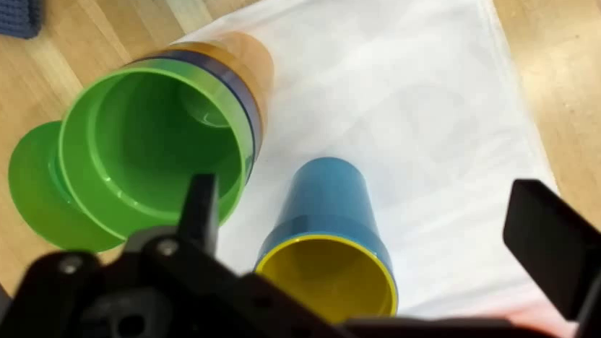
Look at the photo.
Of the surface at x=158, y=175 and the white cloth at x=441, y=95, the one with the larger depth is the white cloth at x=441, y=95.
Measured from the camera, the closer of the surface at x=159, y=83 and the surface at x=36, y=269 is the surface at x=36, y=269.
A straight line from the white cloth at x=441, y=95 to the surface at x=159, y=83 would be 223 mm long.
